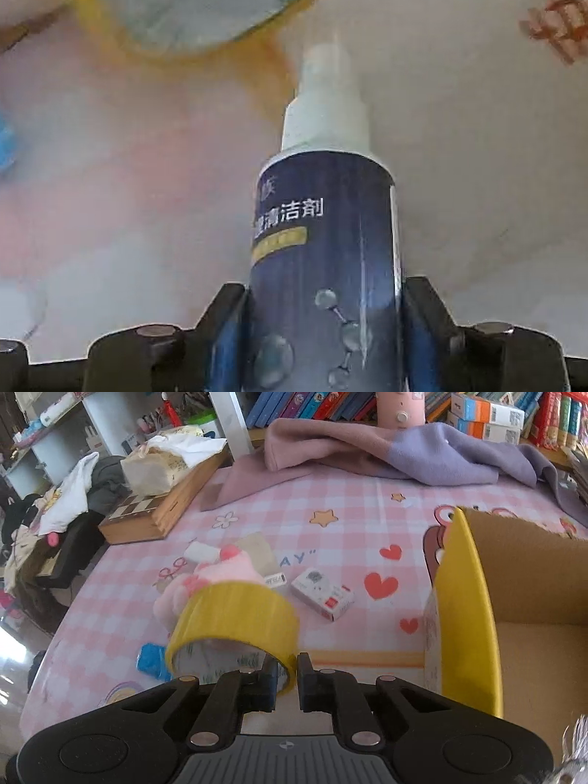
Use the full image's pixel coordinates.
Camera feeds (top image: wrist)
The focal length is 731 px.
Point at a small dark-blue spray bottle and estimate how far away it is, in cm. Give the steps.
Pixel: (323, 279)
Edge pixels: (249, 273), (400, 267)
Span in pixels = √((400 − 249)² + (273 − 267)²) = 151 px
Actual span ≈ 2.7 cm
Distance = focal length × actual span / span in pixels = 731 × 2.7 / 151 = 13.1 cm
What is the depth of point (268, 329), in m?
0.12
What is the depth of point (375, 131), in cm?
21.0
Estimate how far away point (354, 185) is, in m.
0.13
